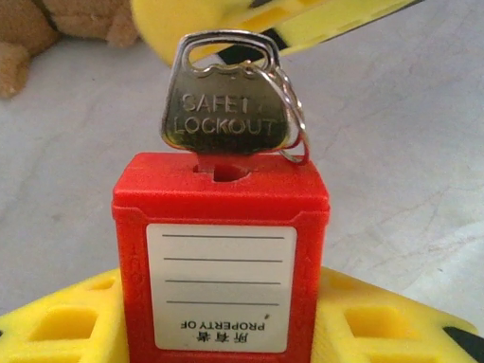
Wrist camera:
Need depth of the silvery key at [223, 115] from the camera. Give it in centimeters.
Roughly 7.5 centimeters from the viewpoint.
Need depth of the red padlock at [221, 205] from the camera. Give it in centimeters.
Roughly 6.4 centimeters from the viewpoint.
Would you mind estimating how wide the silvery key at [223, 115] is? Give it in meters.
0.026 meters or so.
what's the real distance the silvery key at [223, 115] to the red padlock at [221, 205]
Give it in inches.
Straight line: 0.8 inches.
